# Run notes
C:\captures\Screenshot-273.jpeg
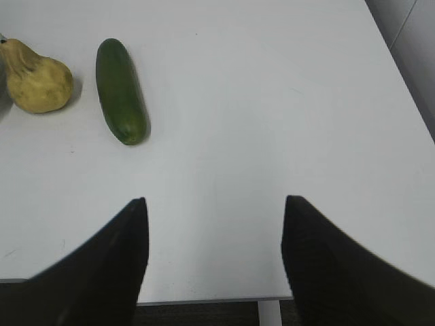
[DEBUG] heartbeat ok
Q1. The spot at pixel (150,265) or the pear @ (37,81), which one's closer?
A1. the spot at pixel (150,265)

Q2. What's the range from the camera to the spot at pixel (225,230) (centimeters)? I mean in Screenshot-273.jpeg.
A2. 34.1 centimeters

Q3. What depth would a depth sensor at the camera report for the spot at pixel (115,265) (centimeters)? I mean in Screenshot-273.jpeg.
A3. 8.4 centimeters

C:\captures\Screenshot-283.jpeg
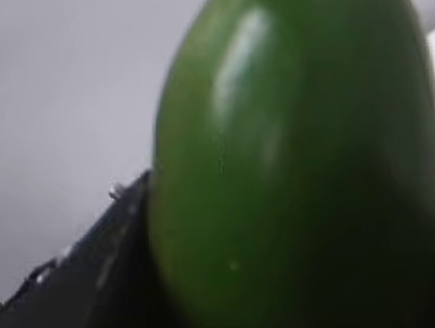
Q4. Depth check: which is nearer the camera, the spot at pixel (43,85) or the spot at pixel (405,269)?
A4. the spot at pixel (405,269)

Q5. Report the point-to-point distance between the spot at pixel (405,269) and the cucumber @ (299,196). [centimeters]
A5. 2.0 centimeters

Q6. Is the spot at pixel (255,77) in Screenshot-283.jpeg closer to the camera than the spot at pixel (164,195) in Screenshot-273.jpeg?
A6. yes

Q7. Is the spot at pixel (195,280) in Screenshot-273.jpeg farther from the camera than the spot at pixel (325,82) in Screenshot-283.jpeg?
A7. yes

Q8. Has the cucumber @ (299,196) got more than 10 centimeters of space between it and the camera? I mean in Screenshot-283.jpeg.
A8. no

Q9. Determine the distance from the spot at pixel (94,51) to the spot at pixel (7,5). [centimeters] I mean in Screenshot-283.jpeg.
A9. 8.8 centimeters

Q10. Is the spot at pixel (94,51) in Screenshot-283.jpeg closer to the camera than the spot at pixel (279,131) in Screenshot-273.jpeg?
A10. no

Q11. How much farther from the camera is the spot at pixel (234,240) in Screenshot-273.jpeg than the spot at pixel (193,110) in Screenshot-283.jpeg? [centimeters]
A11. 24.6 centimeters

